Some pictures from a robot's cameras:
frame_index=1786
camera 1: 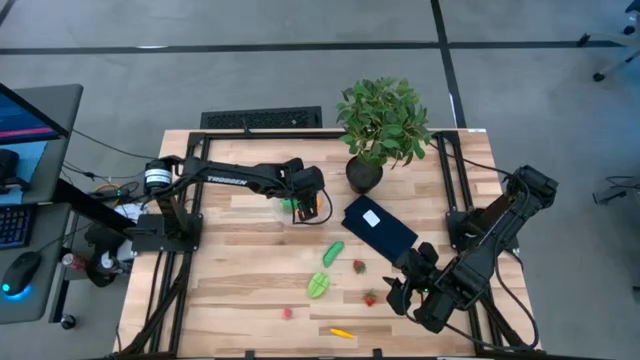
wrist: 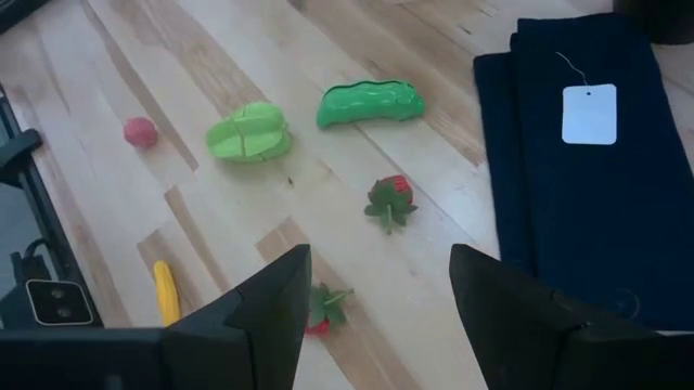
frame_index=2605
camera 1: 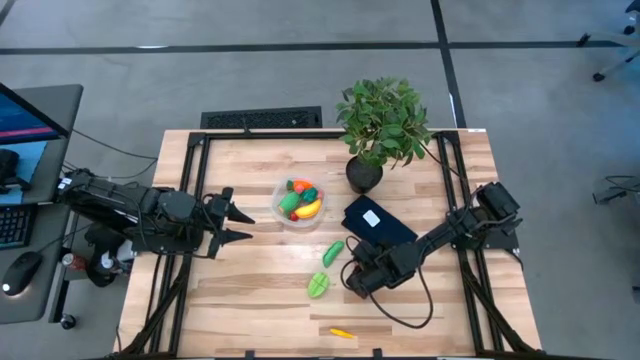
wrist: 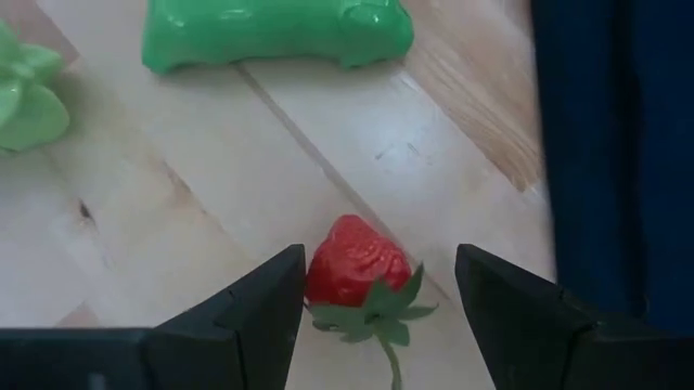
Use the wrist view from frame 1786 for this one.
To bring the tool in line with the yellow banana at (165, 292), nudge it left.
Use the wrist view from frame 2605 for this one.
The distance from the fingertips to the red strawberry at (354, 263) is 11 mm.
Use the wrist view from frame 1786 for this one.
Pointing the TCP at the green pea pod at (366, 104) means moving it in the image up.
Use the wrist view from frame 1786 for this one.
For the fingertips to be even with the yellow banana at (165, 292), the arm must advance 142 mm.
